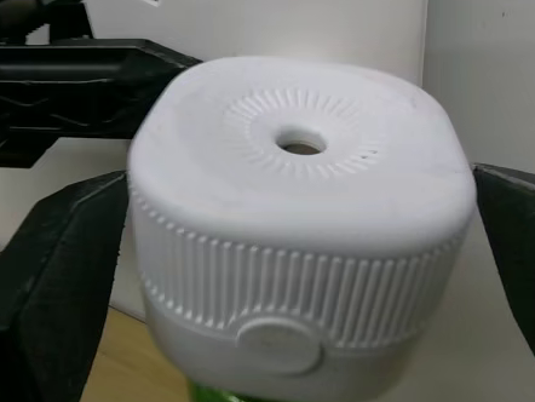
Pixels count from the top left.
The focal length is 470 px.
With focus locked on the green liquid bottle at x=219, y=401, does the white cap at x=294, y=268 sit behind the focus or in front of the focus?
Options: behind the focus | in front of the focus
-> in front of the focus
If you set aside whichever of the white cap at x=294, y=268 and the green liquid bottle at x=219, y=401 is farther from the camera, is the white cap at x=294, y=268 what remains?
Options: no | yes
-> yes
